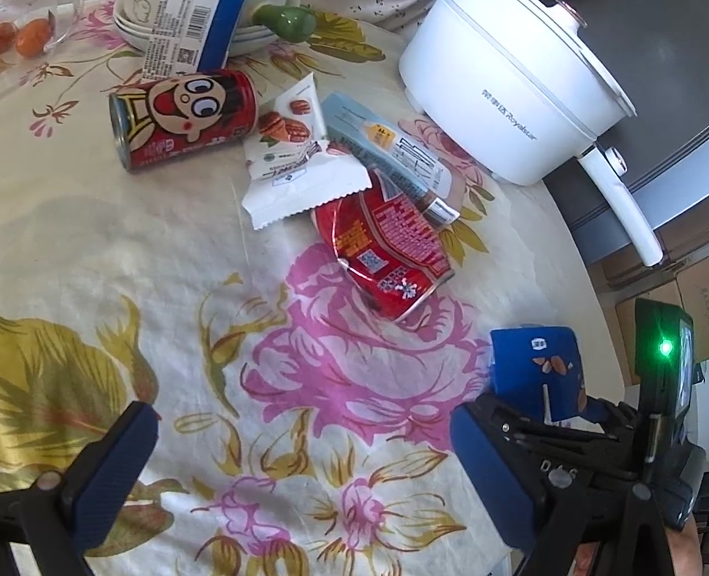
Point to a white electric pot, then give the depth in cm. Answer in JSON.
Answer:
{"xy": [511, 91], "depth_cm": 24.4}

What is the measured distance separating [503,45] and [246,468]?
34.8 centimetres

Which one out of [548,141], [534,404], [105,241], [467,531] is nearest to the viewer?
[105,241]

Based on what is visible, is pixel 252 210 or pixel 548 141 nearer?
pixel 252 210

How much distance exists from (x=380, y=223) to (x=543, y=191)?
322 mm

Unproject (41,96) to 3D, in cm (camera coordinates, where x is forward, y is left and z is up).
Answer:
(15.6, 23.2, 15.8)

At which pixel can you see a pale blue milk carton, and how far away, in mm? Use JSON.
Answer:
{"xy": [386, 148], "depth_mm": 218}

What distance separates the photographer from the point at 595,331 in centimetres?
34.4

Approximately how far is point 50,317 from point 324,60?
0.322 meters

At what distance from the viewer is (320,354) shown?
0.187 m

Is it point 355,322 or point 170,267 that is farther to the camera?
point 355,322

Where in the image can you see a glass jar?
[5,7]

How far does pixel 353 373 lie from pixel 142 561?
0.502 feet

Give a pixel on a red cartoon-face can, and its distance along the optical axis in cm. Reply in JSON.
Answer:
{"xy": [182, 117], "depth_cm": 15.9}

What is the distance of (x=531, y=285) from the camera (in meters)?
0.302

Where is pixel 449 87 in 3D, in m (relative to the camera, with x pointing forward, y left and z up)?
(0.277, -0.093, 0.183)

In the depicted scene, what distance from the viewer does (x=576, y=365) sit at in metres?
0.227

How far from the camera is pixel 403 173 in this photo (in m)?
0.217

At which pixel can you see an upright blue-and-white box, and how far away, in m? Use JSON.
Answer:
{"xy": [193, 24], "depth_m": 0.163}

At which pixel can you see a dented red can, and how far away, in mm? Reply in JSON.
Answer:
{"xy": [386, 250], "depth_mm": 195}

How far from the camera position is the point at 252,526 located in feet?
0.452

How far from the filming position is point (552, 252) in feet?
1.145

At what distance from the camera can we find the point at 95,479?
5.7 cm
